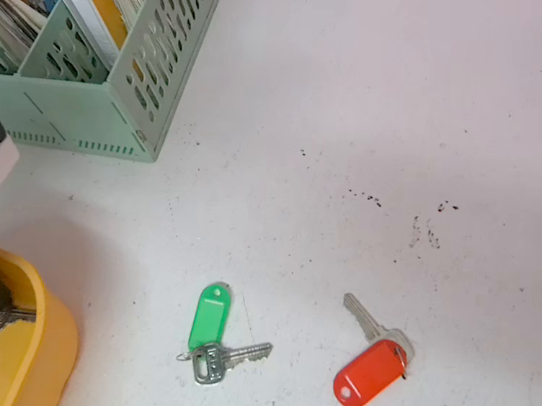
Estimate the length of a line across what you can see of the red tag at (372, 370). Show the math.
Real span ≈ 4.8 cm
Opposite edges: (337, 398), (401, 348)
Span in the image = √((401 − 337)² + (398 − 348)²) = 81 px
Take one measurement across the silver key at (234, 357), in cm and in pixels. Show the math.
Real span ≈ 5.2 cm
Opposite edges: (193, 367), (270, 350)
Span in the image = √((270 − 193)² + (367 − 350)²) = 79 px
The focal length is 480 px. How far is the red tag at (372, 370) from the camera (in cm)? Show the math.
Distance = focal length × real span / span in the image = 480 × 4.8 / 81 = 28.4 cm
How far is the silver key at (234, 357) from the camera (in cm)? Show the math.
Distance = focal length × real span / span in the image = 480 × 5.2 / 79 = 31.6 cm
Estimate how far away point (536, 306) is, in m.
0.294
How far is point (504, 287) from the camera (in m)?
0.303
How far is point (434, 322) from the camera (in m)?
0.303
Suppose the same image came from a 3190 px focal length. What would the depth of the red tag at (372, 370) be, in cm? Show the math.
Distance = focal length × real span / span in the image = 3190 × 4.8 / 81 = 189.0 cm
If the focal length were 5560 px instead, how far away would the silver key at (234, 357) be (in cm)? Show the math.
Distance = focal length × real span / span in the image = 5560 × 5.2 / 79 = 366.0 cm
